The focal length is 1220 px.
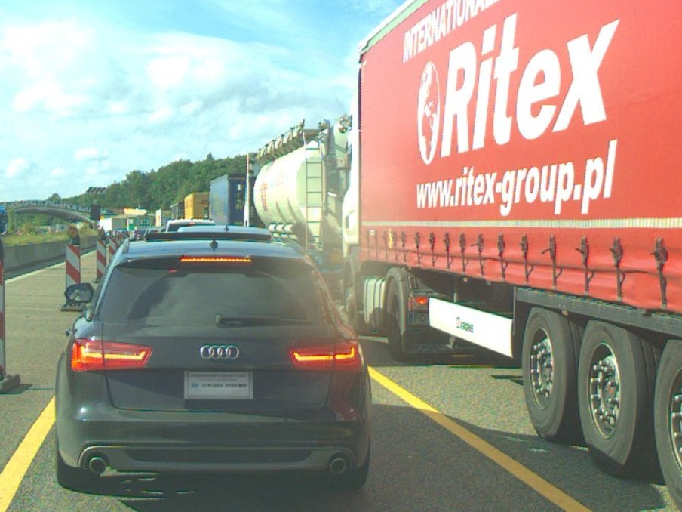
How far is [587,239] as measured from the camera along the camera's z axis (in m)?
8.36

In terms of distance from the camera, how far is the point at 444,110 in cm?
1236

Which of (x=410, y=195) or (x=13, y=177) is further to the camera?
(x=410, y=195)

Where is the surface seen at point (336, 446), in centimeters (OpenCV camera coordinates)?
(-2, 96, 647)

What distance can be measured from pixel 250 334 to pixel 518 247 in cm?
402

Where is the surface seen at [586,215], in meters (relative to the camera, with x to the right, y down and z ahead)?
(1.63, -0.26, 8.38)

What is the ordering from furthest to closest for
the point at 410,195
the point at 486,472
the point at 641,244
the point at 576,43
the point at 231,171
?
the point at 231,171 → the point at 410,195 → the point at 576,43 → the point at 486,472 → the point at 641,244

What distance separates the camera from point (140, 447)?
623 cm

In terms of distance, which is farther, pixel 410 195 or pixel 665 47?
pixel 410 195

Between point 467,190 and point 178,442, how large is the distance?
5.78 m

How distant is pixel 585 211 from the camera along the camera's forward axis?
8305 mm

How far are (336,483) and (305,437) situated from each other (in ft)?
1.44

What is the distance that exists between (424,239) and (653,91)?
6064 mm

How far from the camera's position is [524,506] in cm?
711

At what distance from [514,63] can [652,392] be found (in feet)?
11.0

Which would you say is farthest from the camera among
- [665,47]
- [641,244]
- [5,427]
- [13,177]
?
[13,177]

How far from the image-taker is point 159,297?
6617mm

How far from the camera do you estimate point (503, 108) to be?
10.2m

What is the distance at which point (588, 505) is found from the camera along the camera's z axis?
7.17 m

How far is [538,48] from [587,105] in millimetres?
1138

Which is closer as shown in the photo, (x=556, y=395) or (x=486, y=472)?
(x=486, y=472)

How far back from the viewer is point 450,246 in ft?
39.9

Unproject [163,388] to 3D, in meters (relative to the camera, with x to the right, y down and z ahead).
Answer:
(-0.94, 0.67, 6.40)
